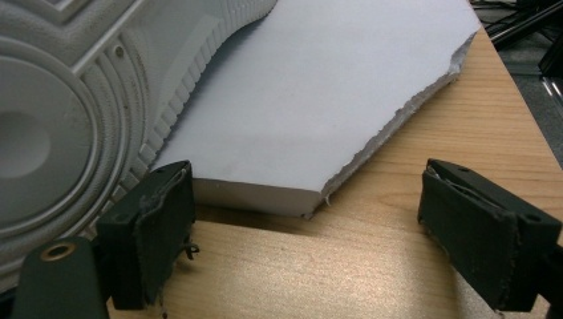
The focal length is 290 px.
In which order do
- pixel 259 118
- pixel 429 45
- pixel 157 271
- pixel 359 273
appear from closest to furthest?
pixel 157 271, pixel 359 273, pixel 259 118, pixel 429 45

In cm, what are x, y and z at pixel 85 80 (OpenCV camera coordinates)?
(-4.6, -1.9, 6.8)

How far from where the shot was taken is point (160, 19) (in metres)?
0.089

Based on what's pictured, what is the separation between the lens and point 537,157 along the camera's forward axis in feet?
0.379

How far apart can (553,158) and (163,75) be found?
0.152 m

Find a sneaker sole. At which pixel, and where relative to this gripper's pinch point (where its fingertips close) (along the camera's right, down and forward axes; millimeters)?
(68, 112), offset (-57, -17, -47)

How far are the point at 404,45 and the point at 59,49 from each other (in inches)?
5.35

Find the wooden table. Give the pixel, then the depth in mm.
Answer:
(430, 133), 128 mm

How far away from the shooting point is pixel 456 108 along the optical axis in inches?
5.38

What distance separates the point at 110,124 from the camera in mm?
77

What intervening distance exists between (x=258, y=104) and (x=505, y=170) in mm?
102

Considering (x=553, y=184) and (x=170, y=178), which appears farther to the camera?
(x=553, y=184)

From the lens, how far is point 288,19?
0.542 ft

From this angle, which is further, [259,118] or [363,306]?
[259,118]

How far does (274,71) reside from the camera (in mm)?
134

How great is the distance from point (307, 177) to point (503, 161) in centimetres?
8.4

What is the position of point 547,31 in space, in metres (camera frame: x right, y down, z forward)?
(1.147, -0.549, 1.237)

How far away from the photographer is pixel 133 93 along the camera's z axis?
0.273ft

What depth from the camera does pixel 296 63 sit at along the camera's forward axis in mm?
137
